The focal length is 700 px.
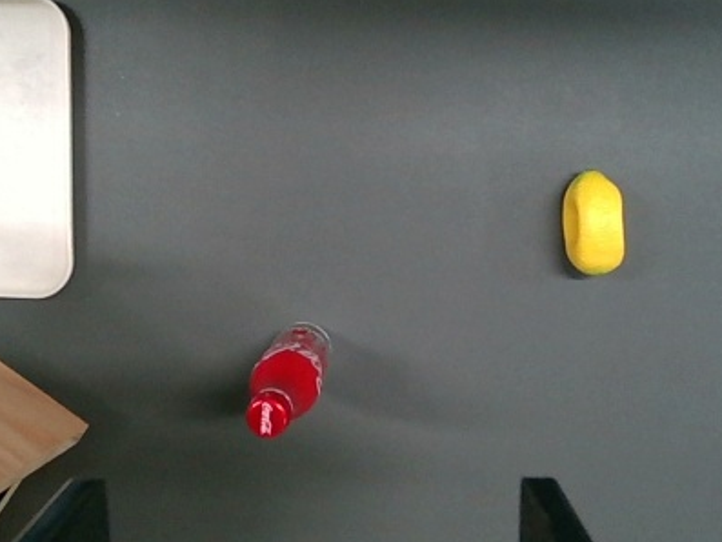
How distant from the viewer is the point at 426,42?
1.972 feet

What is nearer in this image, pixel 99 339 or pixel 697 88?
pixel 697 88

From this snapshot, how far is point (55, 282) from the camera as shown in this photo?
2.098ft

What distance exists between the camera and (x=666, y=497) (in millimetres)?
640

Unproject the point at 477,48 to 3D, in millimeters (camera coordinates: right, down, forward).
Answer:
(100, -192, 600)

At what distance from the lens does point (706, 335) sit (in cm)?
62.1

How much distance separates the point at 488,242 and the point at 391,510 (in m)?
0.26

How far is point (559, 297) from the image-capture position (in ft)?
2.04

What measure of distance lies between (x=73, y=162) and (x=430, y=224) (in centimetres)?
32.6

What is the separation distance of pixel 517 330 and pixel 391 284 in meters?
0.12

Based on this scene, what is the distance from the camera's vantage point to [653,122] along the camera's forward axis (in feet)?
1.97

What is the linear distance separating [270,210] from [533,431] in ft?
1.02

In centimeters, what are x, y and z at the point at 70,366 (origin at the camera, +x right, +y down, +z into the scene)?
(-27.1, 8.9, 65.0)

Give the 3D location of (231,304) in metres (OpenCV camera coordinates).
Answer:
(-0.117, 0.030, 0.636)

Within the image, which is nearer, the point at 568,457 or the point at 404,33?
the point at 404,33

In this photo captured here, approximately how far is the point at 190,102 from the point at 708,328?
49.9cm

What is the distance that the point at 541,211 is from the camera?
61.5 cm

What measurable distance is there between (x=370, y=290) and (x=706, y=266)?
295mm

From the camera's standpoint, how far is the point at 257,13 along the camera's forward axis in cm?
60.3

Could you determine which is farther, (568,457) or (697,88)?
(568,457)

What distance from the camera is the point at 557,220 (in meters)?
0.61
